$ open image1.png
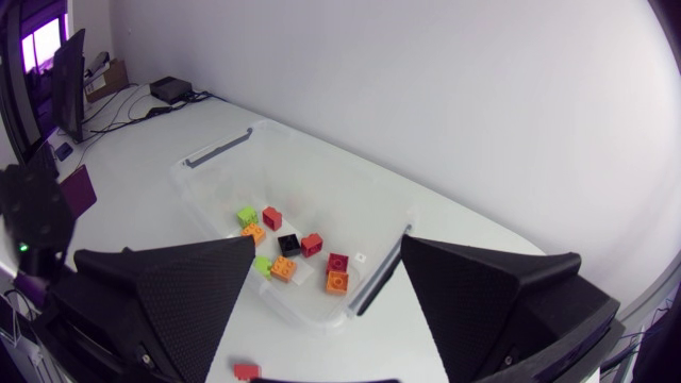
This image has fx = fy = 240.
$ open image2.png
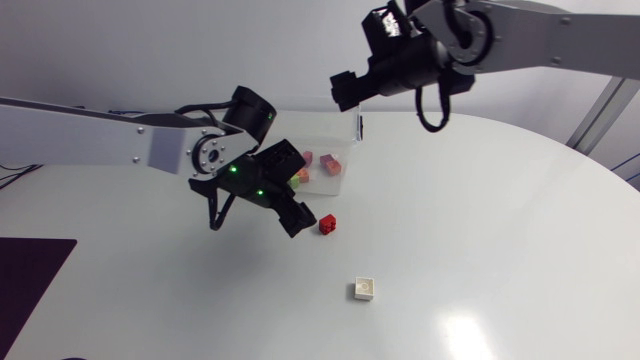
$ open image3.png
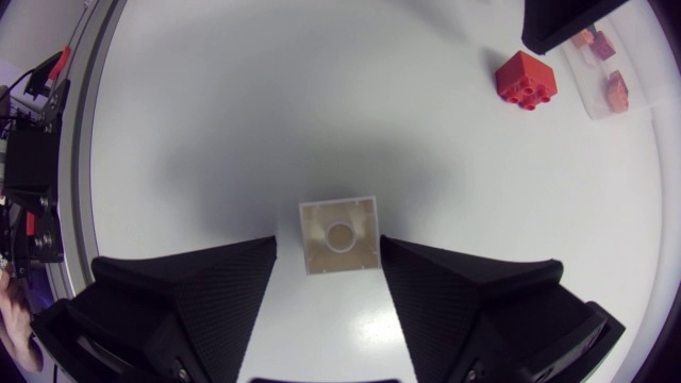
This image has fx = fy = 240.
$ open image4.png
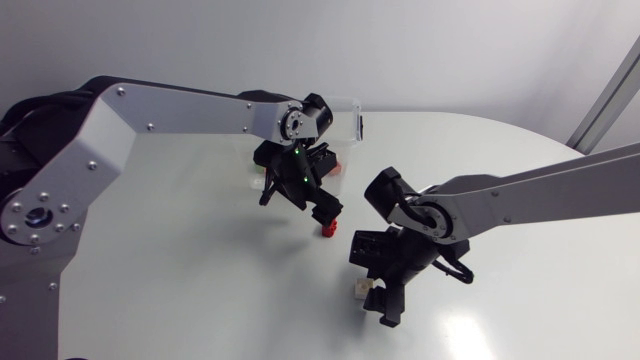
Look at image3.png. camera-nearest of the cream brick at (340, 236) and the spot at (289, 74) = the cream brick at (340, 236)
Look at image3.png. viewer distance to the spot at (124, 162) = 12.9cm
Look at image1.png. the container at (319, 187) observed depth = 35.8cm
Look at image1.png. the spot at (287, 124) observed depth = 72.6cm
